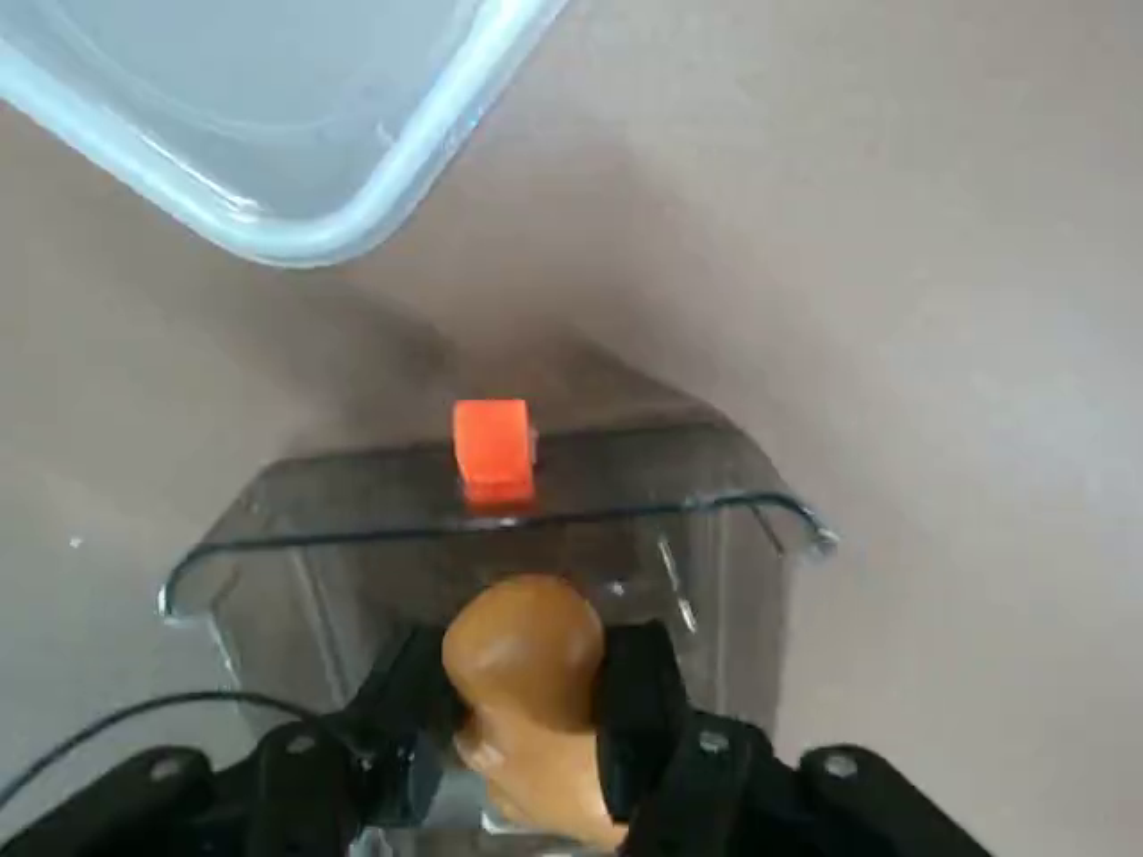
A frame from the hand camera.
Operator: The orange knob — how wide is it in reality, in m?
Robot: 0.016 metres.
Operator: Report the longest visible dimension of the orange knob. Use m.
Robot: 0.023 metres.
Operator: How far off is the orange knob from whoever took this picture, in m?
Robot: 0.140 metres.
